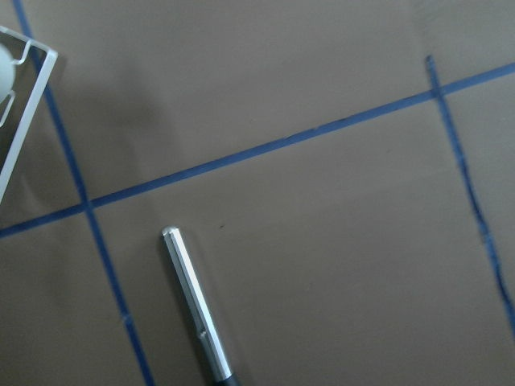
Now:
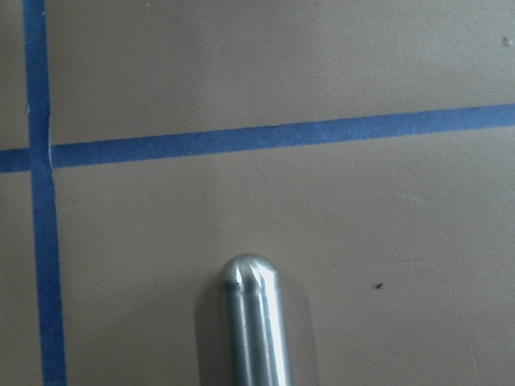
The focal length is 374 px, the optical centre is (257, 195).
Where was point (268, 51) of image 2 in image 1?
[160, 146]
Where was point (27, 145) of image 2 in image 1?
[81, 202]
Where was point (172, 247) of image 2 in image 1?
[142, 228]
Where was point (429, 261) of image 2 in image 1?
[238, 213]
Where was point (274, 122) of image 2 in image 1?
[169, 173]
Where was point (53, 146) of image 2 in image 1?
[90, 201]
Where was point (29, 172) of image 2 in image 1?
[84, 212]
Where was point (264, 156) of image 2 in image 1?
[168, 187]
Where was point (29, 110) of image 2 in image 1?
[78, 189]
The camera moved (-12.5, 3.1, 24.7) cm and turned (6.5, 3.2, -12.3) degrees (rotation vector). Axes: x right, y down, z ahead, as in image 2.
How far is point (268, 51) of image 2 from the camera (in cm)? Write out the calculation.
Match in image 1: (160, 146)
Lens distortion: small
Corrected for the turn = (160, 146) rotated by (-6.5, -3.2, 12.3) degrees = (147, 166)
Disparity in x = 147 - 268 = -121 px
Pixels from centre = 147 - 257 = -110 px
Depth = (focal length * move right - pixels from centre * move ahead) / disparity = (374 * (-12.5) - (-110) * 24.7) / (-121) = (-4675 - (-2717)) / (-121) = -1958 / (-121) = 16.2 cm
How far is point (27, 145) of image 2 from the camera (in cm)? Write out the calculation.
Match in image 1: (81, 202)
Lens distortion: small
Corrected for the turn = (81, 202) rotated by (-6.5, -3.2, 12.3) degrees = (52, 204)
Disparity in y = 204 - 145 = 59 px
Pixels from centre = 204 - 195 = 9 px
Depth = (focal length * move down - pixels from centre * move ahead) / disparity = (374 * 3.1 - 9 * 24.7) / 59 = (1159.4 - 222.3) / 59 = 937.1 / 59 = 15.9 cm
